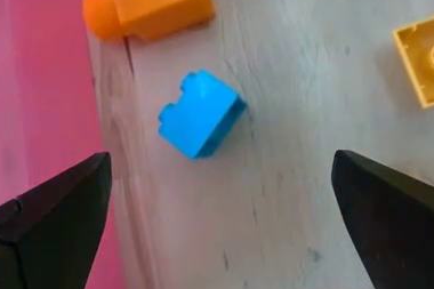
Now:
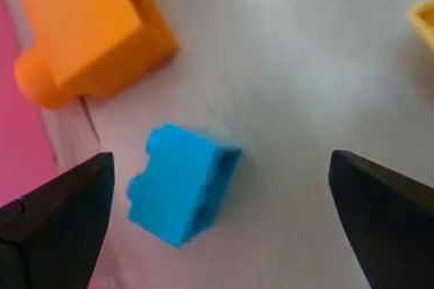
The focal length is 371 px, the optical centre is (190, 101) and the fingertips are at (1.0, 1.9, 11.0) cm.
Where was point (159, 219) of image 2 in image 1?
[181, 139]
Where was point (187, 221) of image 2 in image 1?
[202, 144]
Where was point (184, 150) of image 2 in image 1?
[212, 92]
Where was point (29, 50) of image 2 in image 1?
out of view
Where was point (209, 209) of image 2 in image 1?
[215, 141]
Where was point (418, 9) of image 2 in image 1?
[400, 31]
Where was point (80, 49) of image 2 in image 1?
[146, 0]
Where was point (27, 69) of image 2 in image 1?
[97, 4]
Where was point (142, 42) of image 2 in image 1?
[194, 6]
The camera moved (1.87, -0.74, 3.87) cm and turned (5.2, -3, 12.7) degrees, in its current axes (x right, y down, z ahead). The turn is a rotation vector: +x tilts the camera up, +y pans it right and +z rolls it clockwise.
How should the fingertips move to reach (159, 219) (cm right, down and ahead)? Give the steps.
In image 1: (181, 139)
Lens distortion: small
Corrected for the turn = (181, 139) rotated by (-5.2, 3, -12.7) degrees = (213, 172)
Shift in x = 213 - 159 = 54 px
Pixels from centre = 213 - 190 = 23 px
Depth = (focal length * move right - pixels from centre * move ahead) / shift = (371 * 1.87 - 23 * 3.87) / 54 = (693.77 - 89.01) / 54 = 604.76 / 54 = 11.2 cm
Right of the camera = (x - centre x) * depth / focal length = (159 - 190) * 11.2 / 371 = -0.9 cm
Down from the camera = (y - centre y) * depth / focal length = (219 - 101) * 11.2 / 371 = 3.6 cm
Offset = (right, down, depth) - fingertips = (-0.9, 3.6, 11.2) - (1.0, 1.9, 11.0) = (-1.9, 1.7, 0.2) cm
Between the fingers? maybe
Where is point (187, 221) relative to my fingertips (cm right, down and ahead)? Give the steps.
In image 1: (202, 144)
Lens distortion: small
Corrected for the turn = (202, 144) rotated by (-5.2, 3, -12.7) degrees = (235, 173)
Shift in x = 235 - 187 = 48 px
Pixels from centre = 235 - 190 = 45 px
Depth = (focal length * move right - pixels from centre * move ahead) / shift = (371 * 1.87 - 45 * 3.87) / 48 = (693.77 - 174.15) / 48 = 519.62 / 48 = 10.8 cm
Right of the camera = (x - centre x) * depth / focal length = (187 - 190) * 10.8 / 371 = -0.1 cm
Down from the camera = (y - centre y) * depth / focal length = (221 - 101) * 10.8 / 371 = 3.5 cm
Offset = (right, down, depth) - fingertips = (-0.1, 3.5, 10.8) - (1.0, 1.9, 11.0) = (-1.1, 1.6, -0.2) cm
Between the fingers? maybe
